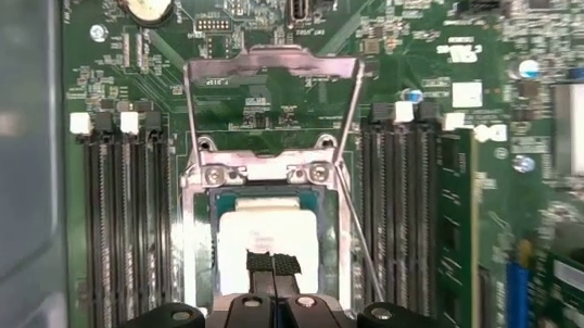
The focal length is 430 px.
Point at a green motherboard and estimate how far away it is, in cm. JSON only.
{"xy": [293, 70], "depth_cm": 19.8}
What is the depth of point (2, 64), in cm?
14.9
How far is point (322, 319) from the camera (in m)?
0.10
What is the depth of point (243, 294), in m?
0.12
